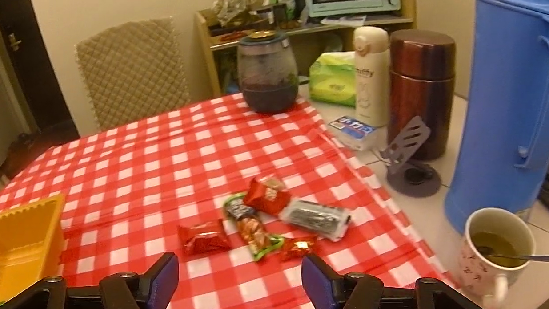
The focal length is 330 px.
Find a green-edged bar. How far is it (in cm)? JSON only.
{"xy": [252, 228], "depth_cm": 41.3}
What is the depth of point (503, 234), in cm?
29.0
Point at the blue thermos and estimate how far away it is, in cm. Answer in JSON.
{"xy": [516, 85], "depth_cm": 22.8}
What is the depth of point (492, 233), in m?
0.299
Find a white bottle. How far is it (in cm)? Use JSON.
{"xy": [370, 72], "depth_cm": 53.8}
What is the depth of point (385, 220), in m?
0.408
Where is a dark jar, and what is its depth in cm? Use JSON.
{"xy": [267, 72], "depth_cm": 65.4}
